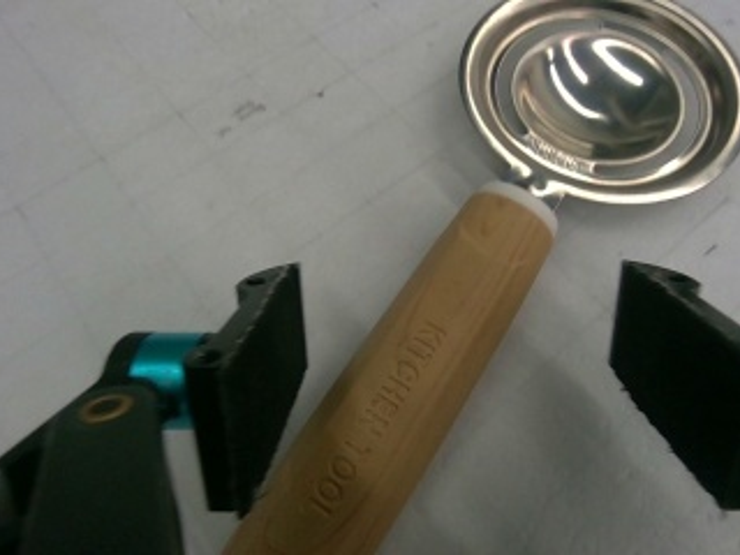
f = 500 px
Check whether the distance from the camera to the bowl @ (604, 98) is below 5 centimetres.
no
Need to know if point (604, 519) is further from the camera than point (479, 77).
no
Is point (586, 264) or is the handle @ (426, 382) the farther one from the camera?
point (586, 264)
